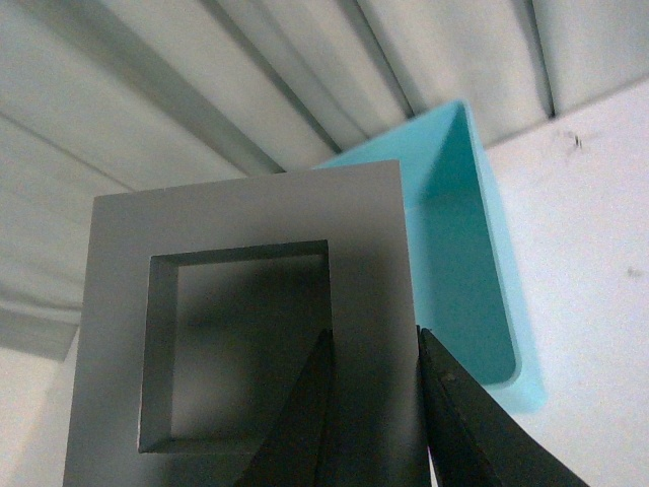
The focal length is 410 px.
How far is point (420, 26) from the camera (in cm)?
31.5
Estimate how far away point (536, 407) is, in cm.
28.3
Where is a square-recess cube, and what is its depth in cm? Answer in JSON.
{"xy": [217, 281], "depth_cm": 11.4}
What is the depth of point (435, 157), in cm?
39.9
